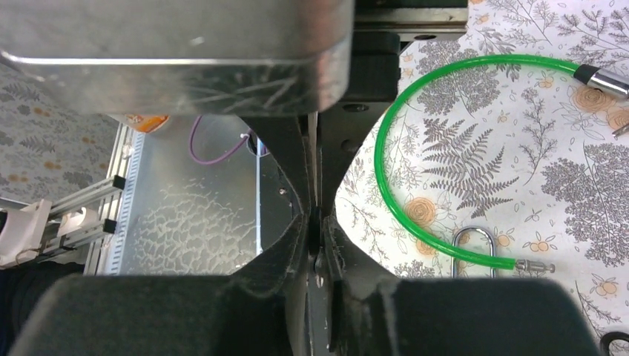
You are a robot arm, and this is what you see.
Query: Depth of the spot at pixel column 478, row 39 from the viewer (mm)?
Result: 464 mm
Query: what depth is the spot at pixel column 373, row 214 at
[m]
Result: 0.439 m
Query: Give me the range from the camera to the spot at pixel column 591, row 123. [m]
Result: 0.359 m
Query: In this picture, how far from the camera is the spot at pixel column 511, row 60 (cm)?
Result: 42.1 cm
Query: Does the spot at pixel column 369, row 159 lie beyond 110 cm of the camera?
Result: no
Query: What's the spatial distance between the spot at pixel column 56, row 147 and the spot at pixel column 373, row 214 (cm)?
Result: 213.7 cm
